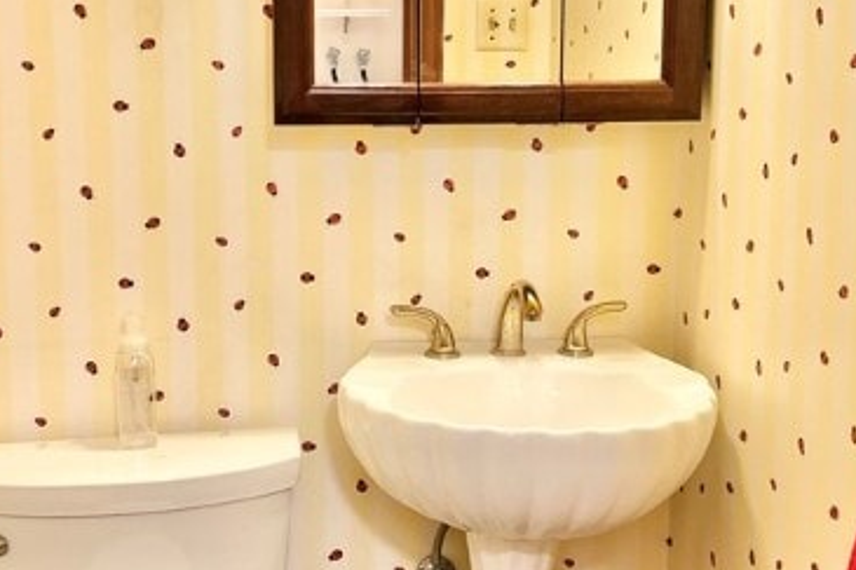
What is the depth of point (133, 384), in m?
2.00
